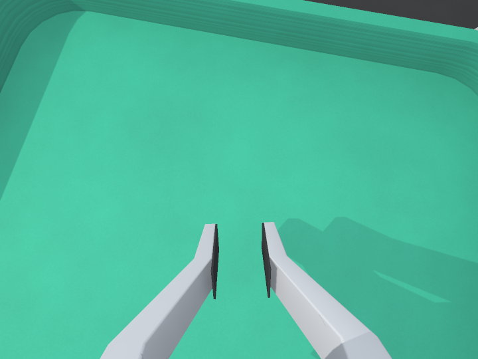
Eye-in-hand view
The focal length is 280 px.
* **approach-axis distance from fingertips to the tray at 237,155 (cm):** 4.7
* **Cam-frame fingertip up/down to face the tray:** up
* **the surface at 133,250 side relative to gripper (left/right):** left
